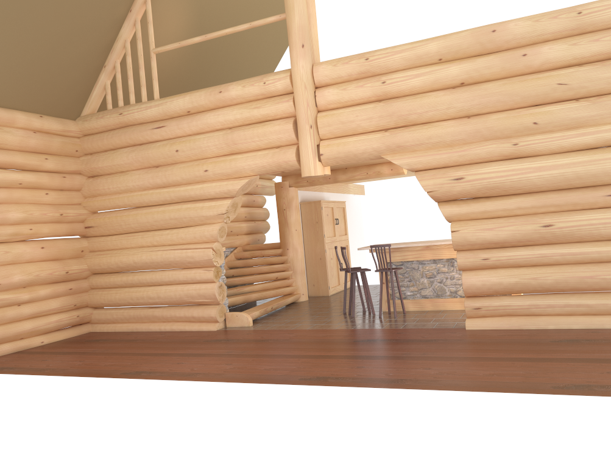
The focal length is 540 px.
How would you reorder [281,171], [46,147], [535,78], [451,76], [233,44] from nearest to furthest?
1. [535,78]
2. [451,76]
3. [281,171]
4. [46,147]
5. [233,44]

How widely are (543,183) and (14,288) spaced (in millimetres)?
9030

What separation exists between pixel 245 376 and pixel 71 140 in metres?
7.02

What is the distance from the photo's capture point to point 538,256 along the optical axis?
25.3ft

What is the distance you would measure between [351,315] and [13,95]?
740cm

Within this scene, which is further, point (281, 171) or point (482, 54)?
point (281, 171)

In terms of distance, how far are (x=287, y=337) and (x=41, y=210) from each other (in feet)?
17.7

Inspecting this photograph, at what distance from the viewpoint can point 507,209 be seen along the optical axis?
7947 mm

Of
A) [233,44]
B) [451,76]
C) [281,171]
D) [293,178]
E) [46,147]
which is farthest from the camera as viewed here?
[233,44]

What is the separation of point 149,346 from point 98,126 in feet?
15.8

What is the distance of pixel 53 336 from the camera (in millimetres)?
10363

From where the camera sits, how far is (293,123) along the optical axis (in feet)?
30.4

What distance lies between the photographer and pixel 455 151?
8.16 metres

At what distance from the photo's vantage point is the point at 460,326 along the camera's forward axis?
837 centimetres

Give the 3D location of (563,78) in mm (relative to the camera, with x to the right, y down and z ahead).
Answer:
(3587, -2090, 7507)

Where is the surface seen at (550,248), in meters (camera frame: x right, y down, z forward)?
(3.49, 0.28, 7.68)

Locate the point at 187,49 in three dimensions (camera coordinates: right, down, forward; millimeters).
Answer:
(-2749, -4196, 12651)

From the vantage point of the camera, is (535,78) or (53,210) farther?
(53,210)

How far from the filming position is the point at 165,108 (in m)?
10.3

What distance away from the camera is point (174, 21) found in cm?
1180

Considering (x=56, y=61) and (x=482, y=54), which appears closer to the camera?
(x=482, y=54)

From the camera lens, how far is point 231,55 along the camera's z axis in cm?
1406

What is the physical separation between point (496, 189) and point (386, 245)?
2314mm
